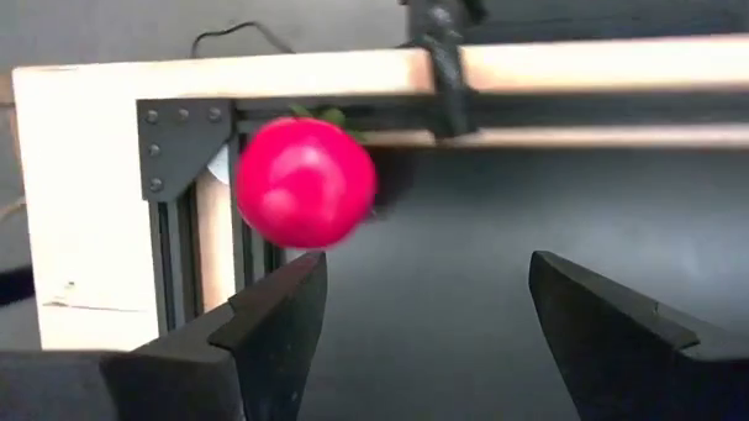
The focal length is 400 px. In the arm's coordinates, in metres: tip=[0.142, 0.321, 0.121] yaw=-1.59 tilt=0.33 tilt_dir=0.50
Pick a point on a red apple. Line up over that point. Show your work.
Red apple: at (304, 182)
Spot straight below the gripper: (452, 223)
Gap right in the picture: about -0.064 m
Gap up in the picture: about 0.024 m
Picture right, in the arm's axes = (cos(yaw), sin(yaw)) = (cos(-1.59), sin(-1.59)) = (-0.019, -1.000)
Picture up, in the arm's axes = (-sin(yaw), cos(yaw)) = (1.000, -0.019)
Move = gap right * picture right + gap up * picture up = -0.064 * (-0.019, -1.000) + 0.024 * (1.000, -0.019) = (0.025, 0.064) m
Goal = tip + move = (0.142, 0.321) + (0.025, 0.064) = (0.167, 0.385) m
Length of the move = sqrt(0.025^2 + 0.064^2) = 0.069 m
Lined up before moving (within 0.02 m)? 0.069 >= 0.02, so no
